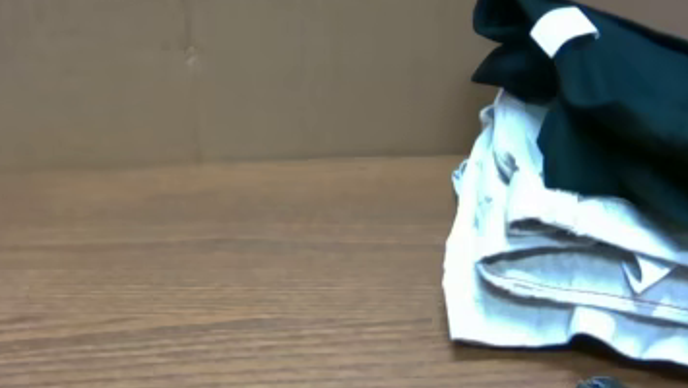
Tell me the distance between the camera and the spot at pixel (421, 198). Roughly is fine. Roughly 56 centimeters from the viewpoint.
Tell me the distance between the camera and the spot at pixel (487, 262). Roughly is fine. Roughly 37 centimeters from the viewpoint.
Tell me the distance between the camera and the spot at pixel (150, 237). Roughly is fine. Roughly 51 centimeters from the viewpoint.
Tell me the distance between the camera and the spot at pixel (154, 156). Roughly is fine. Roughly 63 centimeters from the viewpoint.
Tell me the distance between the camera and the spot at pixel (254, 82). Roughly is fine. Roughly 60 centimeters from the viewpoint.
Tell me the distance between the camera and the spot at pixel (150, 24). Roughly is fine. Roughly 56 centimeters from the viewpoint.
How far away from the viewer does the spot at pixel (456, 101) sit? Roughly is fine. 62 centimeters from the camera.
